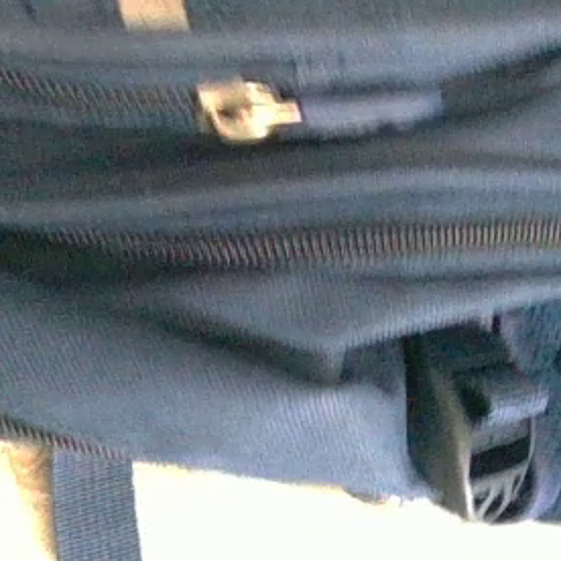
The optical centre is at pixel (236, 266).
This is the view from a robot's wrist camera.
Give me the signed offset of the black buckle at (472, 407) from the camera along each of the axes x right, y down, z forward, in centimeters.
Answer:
[4.6, 2.8, 15.6]
